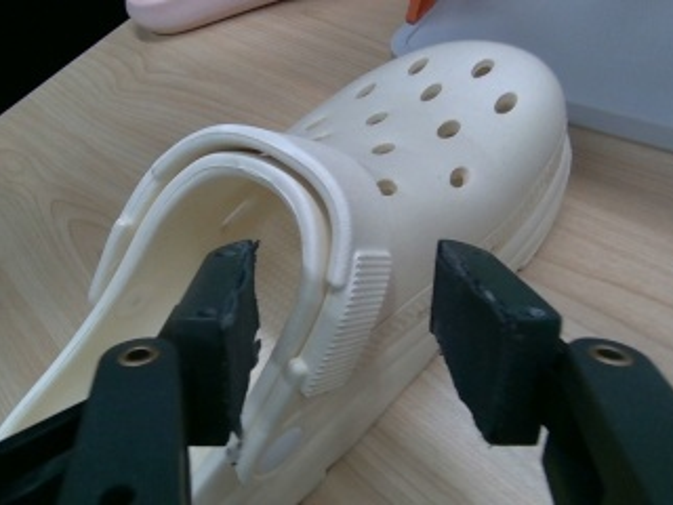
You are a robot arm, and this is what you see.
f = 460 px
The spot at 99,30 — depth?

42 centimeters.

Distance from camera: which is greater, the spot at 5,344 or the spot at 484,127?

The spot at 5,344.

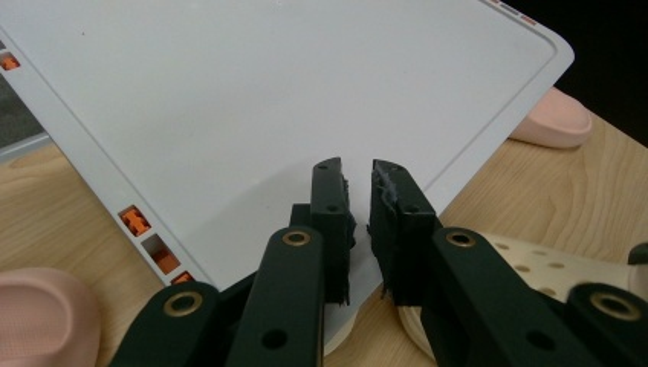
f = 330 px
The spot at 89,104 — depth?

12 centimeters.

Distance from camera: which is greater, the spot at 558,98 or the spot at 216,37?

The spot at 558,98.

